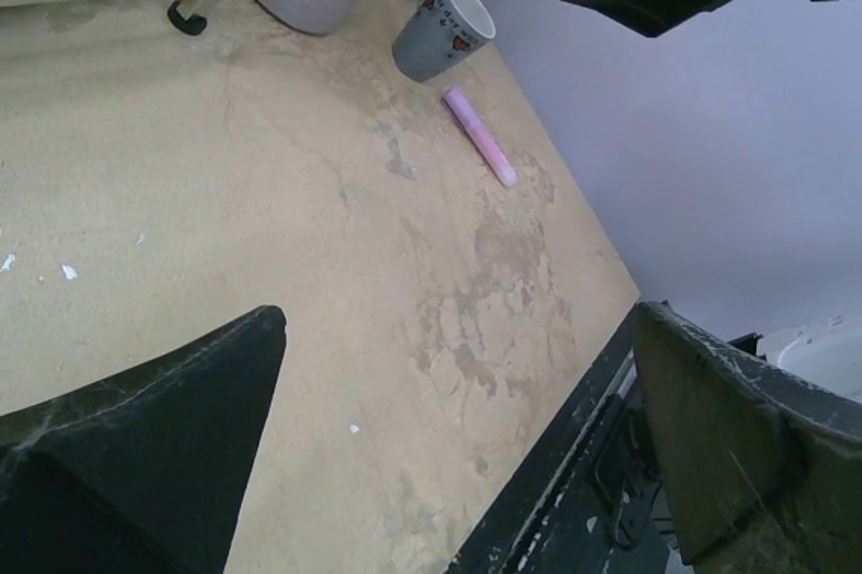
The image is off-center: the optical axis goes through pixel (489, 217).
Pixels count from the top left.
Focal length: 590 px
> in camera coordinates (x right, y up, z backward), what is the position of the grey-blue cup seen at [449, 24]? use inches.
(-1.4, 6.8, -20.7)
